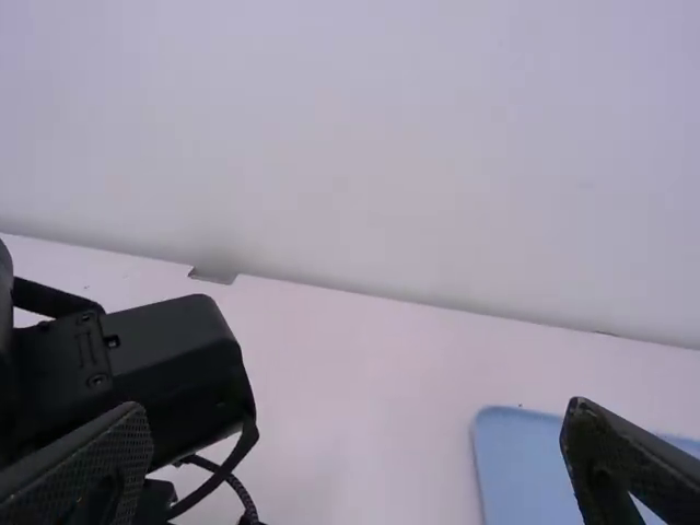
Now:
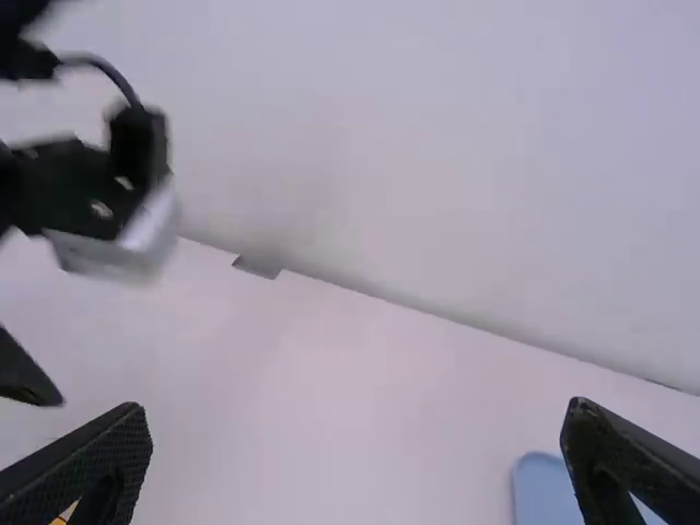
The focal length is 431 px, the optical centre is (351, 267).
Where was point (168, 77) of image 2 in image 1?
[99, 95]
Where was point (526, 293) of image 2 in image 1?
[476, 267]
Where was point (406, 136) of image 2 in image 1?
[342, 130]
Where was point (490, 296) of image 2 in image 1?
[443, 274]
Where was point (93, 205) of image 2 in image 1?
moved
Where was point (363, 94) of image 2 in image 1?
[296, 94]
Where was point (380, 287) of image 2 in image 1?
[338, 279]
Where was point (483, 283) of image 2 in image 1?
[435, 263]
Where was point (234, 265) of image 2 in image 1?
[190, 276]
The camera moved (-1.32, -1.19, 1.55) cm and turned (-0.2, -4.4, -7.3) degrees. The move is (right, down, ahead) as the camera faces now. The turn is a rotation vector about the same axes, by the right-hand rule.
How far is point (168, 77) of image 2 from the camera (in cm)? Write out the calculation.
Same point in image 1: (99, 95)
Lens distortion: small
Without the rotation = (99, 95) rotated by (0.2, 4.4, 7.3) degrees = (164, 72)
Shift in y = 72 − 77 = -5 px, too small to triangulate
Depth by eye ≈ 53.1 cm
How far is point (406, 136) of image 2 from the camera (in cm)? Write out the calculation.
Same point in image 1: (342, 130)
Lens distortion: small
Without the rotation = (342, 130) rotated by (0.2, 4.4, 7.3) degrees = (393, 130)
Shift in x = 393 − 406 = -13 px
Pixels from centre = 393 − 351 = 42 px
Depth = (focal length × move right − pixels from centre × move ahead) / shift = (431 × (-1.32) − 42 × 1.55) / (-13) = (-568.92 − 65.1) / (-13) = -634.02 / (-13) = 48.8 cm
